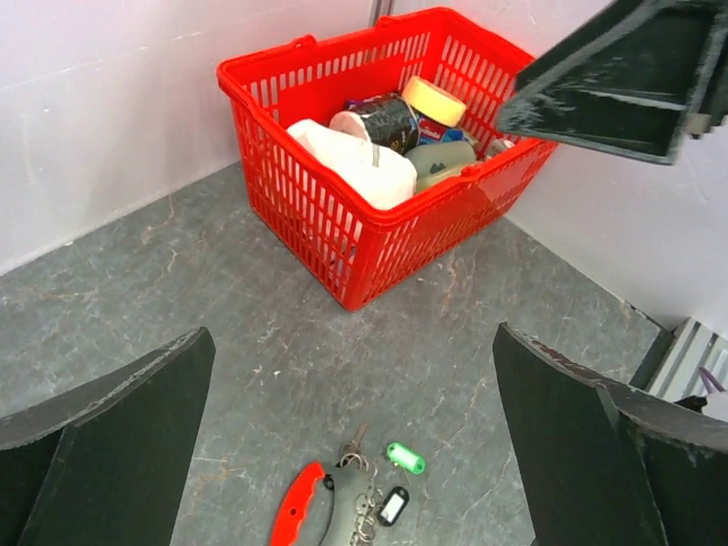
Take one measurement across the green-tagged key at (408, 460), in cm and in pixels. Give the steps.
True size ≈ 4.9 cm
Edge pixels: (388, 446), (423, 470)
Size in pixels = √((423 - 388)² + (470 - 446)²) = 42 px
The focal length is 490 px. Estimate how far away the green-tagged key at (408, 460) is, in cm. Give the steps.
Distance from the camera = focal length × true size / size in pixels = 490 × 4.9 / 42 = 57.2 cm
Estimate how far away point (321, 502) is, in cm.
54.4
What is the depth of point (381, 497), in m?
0.557
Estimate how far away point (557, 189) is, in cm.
84.3
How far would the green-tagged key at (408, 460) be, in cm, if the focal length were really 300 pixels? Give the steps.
Distance from the camera = focal length × true size / size in pixels = 300 × 4.9 / 42 = 35.0 cm
